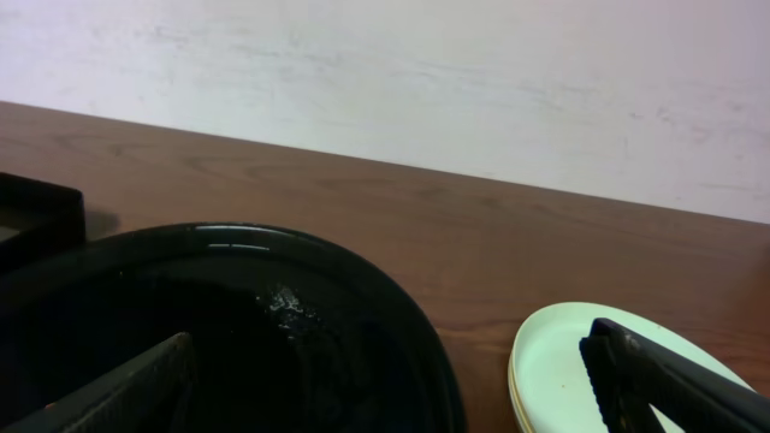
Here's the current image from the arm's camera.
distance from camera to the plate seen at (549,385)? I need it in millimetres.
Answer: 286 millimeters
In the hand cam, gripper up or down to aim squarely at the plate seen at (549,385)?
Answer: down
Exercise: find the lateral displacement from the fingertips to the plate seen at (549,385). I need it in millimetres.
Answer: right: 123 millimeters
